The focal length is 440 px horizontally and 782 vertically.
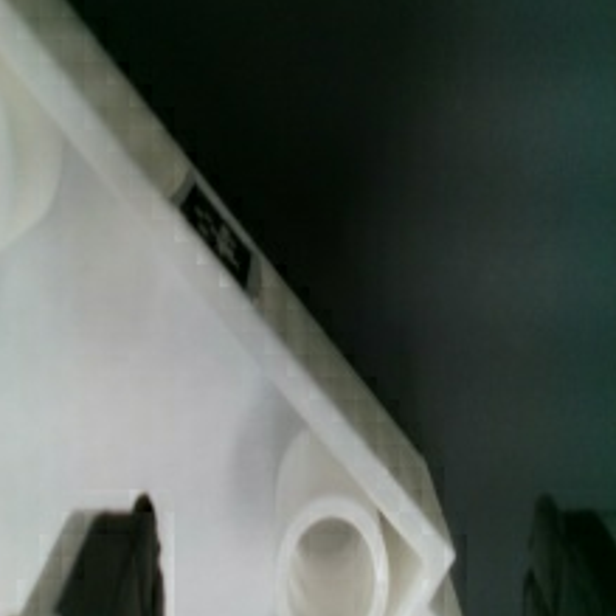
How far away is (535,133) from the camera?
5.38 inches

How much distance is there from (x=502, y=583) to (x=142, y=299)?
5.54 inches

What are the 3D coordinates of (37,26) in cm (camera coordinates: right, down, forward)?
(-6.4, -3.8, 10.7)

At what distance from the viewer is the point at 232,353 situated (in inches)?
5.61

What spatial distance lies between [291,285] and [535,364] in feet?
0.278

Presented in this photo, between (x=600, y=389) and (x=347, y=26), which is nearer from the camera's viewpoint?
(x=347, y=26)

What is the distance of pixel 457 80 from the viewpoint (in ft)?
0.435

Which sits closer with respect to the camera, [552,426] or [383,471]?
[383,471]

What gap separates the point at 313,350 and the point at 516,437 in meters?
0.078

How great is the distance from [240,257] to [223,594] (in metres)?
0.074

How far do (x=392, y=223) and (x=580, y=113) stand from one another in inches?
2.38

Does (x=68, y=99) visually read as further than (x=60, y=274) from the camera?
No

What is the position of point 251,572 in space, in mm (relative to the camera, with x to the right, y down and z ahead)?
(-20, 53, 158)

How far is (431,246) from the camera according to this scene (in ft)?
0.466

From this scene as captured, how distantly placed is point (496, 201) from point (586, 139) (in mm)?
29

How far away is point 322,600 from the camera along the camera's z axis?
5.26 inches

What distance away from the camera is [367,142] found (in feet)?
0.442

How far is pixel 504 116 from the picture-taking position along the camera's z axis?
0.135 meters

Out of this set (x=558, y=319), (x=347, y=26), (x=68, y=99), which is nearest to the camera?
(x=68, y=99)

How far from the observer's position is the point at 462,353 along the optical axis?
0.149m

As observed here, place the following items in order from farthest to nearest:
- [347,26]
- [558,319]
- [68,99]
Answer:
[558,319] > [347,26] > [68,99]

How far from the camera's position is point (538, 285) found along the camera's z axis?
0.146m

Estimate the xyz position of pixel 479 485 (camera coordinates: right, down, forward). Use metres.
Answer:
(0.061, 0.036, 0.159)
